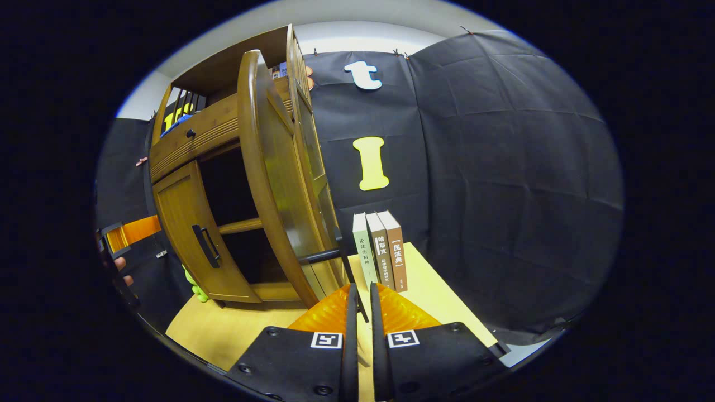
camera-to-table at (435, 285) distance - 535 mm
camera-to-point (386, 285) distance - 559 mm
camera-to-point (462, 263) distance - 937 mm
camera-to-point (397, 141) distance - 979 mm
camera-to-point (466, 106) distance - 652 mm
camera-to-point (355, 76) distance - 823 mm
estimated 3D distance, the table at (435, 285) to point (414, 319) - 576 mm
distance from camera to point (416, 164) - 1036 mm
